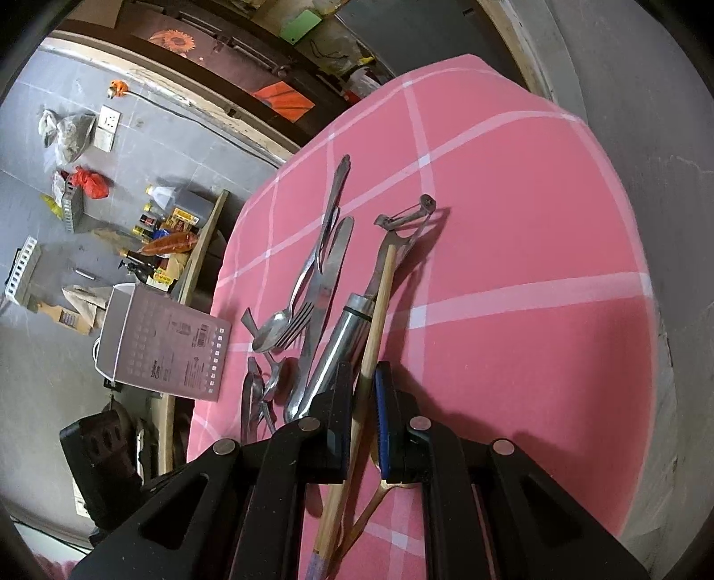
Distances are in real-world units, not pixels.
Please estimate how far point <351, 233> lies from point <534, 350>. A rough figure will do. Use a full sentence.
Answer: Taking depth into account, point <351, 233> and point <534, 350> are 5 in apart.
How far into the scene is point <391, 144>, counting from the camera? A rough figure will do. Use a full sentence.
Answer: Point <391, 144> has a depth from the camera of 7 in.
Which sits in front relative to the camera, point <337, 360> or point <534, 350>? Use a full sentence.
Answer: Of point <337, 360> and point <534, 350>, the one in front from the camera's view is point <534, 350>.
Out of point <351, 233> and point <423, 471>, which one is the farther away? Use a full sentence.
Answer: Given point <351, 233> and point <423, 471>, the farther one from the lens is point <351, 233>.
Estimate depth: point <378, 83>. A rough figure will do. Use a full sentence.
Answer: The camera sees point <378, 83> at a depth of 45 in.
